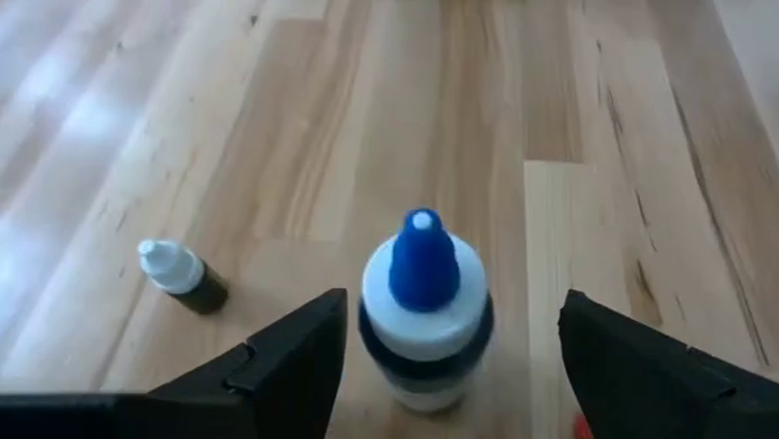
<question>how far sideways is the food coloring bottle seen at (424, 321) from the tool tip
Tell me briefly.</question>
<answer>0.009 m left.</answer>
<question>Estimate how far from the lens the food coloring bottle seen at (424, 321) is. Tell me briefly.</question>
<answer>Estimated at 0.088 m.</answer>
